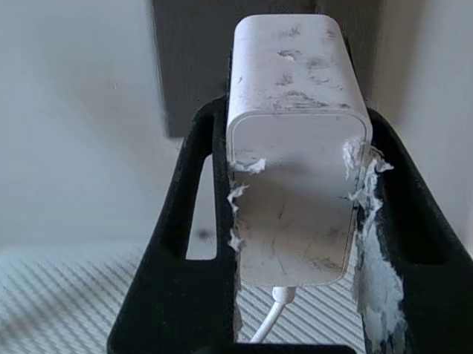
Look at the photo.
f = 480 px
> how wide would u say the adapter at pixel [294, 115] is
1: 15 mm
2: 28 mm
2
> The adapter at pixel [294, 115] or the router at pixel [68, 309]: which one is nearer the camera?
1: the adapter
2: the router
1
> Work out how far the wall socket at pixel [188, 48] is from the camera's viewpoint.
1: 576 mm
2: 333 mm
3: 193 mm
3
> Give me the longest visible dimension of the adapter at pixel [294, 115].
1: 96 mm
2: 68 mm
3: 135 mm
2
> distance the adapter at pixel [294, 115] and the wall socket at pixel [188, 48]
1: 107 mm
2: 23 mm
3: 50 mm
1
